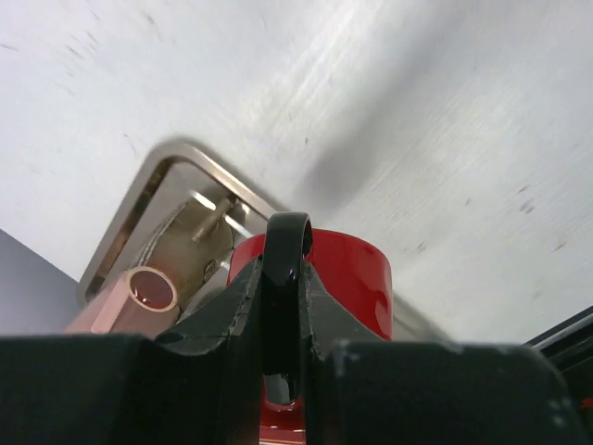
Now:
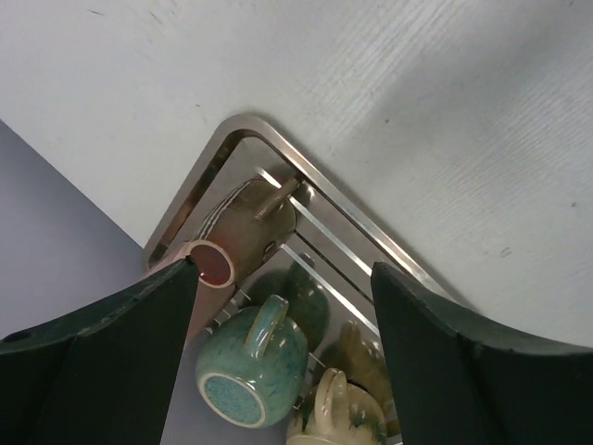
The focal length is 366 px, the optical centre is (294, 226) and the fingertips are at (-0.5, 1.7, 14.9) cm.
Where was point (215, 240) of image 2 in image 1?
[154, 265]
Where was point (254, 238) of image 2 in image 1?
[193, 259]
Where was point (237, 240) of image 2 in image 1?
[177, 263]
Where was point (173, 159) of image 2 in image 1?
[104, 190]
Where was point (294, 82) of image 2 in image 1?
[218, 109]
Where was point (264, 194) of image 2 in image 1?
[200, 216]
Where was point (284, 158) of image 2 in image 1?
[216, 180]
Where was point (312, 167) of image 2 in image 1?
[243, 187]
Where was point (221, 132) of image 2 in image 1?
[152, 160]
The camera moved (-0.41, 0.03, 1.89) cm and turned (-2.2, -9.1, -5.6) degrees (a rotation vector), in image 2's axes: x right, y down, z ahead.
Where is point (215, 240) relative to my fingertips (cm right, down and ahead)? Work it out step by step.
Same point in image 1: (154, 265)
Lens distortion: small
Without the rotation = (154, 265) rotated by (2.2, 9.1, 5.6) degrees = (215, 239)
Parallax in y = 239 − 240 = -1 px, too small to triangulate
Depth ≈ 25.2 cm
Right of the camera = (x − centre x) × depth ÷ focal length = (215 − 294) × 25.2 ÷ 366 = -5.4 cm
Down from the camera = (y − centre y) × depth ÷ focal length = (240 − 226) × 25.2 ÷ 366 = 1.0 cm
From the fingertips = (right, down, depth) − fingertips = (-5.4, 1.0, 25.2) − (-0.5, 1.7, 14.9) = (-4.9, -0.7, 10.3) cm
Is that point where the fingertips would close? no
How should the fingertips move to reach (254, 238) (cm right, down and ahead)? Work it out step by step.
Same point in image 1: (193, 259)
Lens distortion: small
Without the rotation = (193, 259) rotated by (2.2, 9.1, 5.6) degrees = (252, 237)
Parallax in x = 252 − 254 = -2 px, too small to triangulate
Depth ≈ 26.8 cm
Right of the camera = (x − centre x) × depth ÷ focal length = (254 − 294) × 26.8 ÷ 366 = -2.9 cm
Down from the camera = (y − centre y) × depth ÷ focal length = (238 − 226) × 26.8 ÷ 366 = 0.9 cm
From the fingertips = (right, down, depth) − fingertips = (-2.9, 0.9, 26.8) − (-0.5, 1.7, 14.9) = (-2.4, -0.8, 11.9) cm
Is that point where the fingertips would close? no
